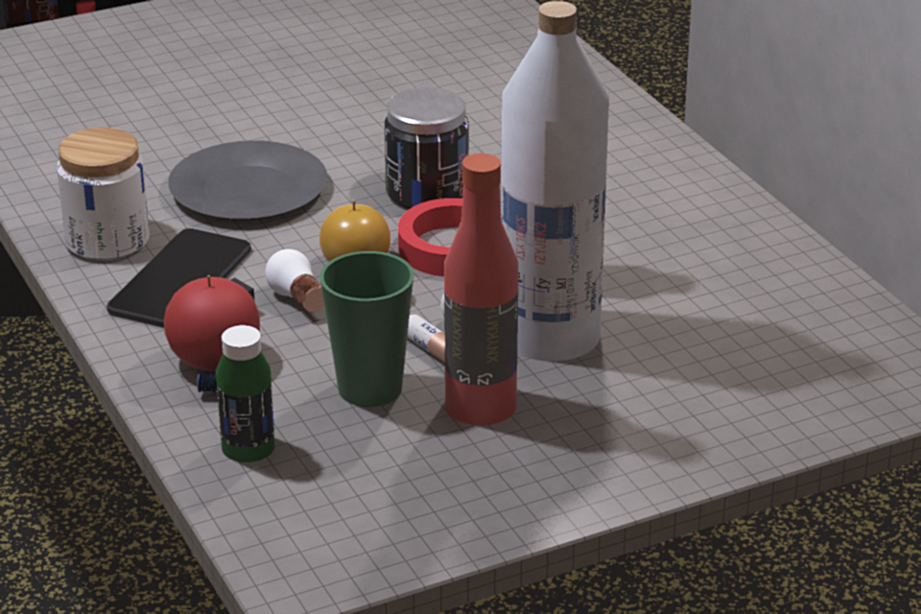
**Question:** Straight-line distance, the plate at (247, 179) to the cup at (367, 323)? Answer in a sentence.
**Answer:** I get 0.42 m.

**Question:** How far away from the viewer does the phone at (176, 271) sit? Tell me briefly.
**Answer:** Close to 2.06 m.

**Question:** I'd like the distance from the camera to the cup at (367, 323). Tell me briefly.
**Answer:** Maybe 1.84 m.

